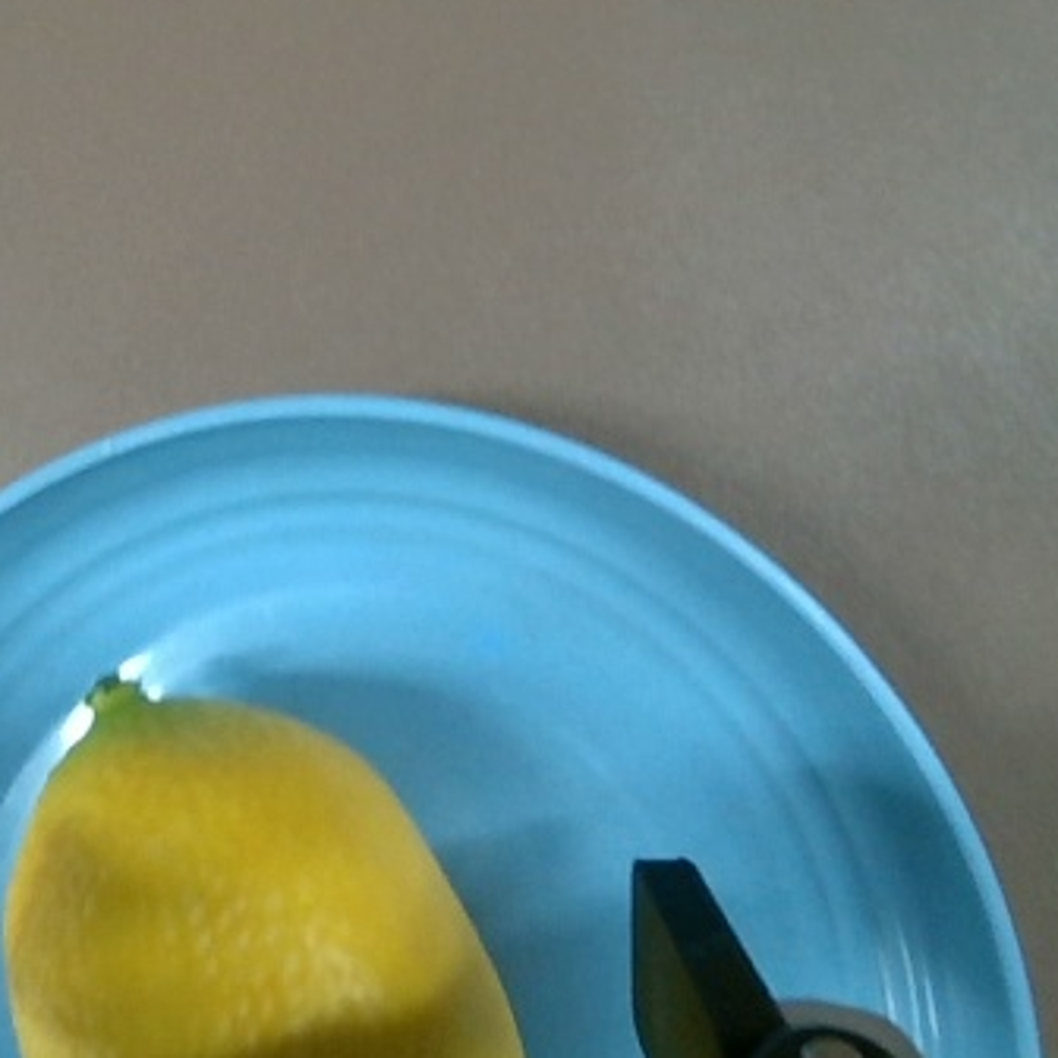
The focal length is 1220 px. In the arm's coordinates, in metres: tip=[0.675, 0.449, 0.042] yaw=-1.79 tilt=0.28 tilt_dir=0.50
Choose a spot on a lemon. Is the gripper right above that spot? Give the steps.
Lemon: pixel (256, 990)
Where the gripper would land: (277, 879)
Offset right in the image ≈ 0.002 m
Offset up in the image ≈ -0.007 m
Image right, in the arm's axes = (cos(yaw), sin(yaw)) = (cos(-1.79), sin(-1.79)) = (-0.217, -0.976)
Image up, in the arm's axes = (-sin(yaw), cos(yaw)) = (0.976, -0.217)
Move = offset right × image right + offset up × image up = 0.002 × (-0.217, -0.976) + (-0.007) × (0.976, -0.217) = (-0.007, 0.000) m
Goal = tip + move = (0.675, 0.449) + (-0.007, 0.000) = (0.668, 0.449) m
Distance to move = √((-0.007)² + 0.000²) = 0.007 m
Lined up (within 0.02 m)? 0.007 < 0.02, so yes
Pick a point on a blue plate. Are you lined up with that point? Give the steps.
Blue plate: pixel (584, 681)
Where the gripper would land: (277, 879)
Offset right in the image ≈ 0.041 m
Offset up in the image ≈ 0.023 m
Image right, in the arm's axes = (cos(yaw), sin(yaw)) = (cos(-1.79), sin(-1.79)) = (-0.217, -0.976)
Image up, in the arm's axes = (-sin(yaw), cos(yaw)) = (0.976, -0.217)
Move = offset right × image right + offset up × image up = 0.041 × (-0.217, -0.976) + 0.023 × (0.976, -0.217) = (0.014, -0.045) m
Goal = tip + move = (0.675, 0.449) + (0.014, -0.045) = (0.689, 0.404) m
Distance to move = √(0.014² + (-0.045)²) = 0.047 m
Lined up (within 0.02 m)? 0.047 ≥ 0.02, so no
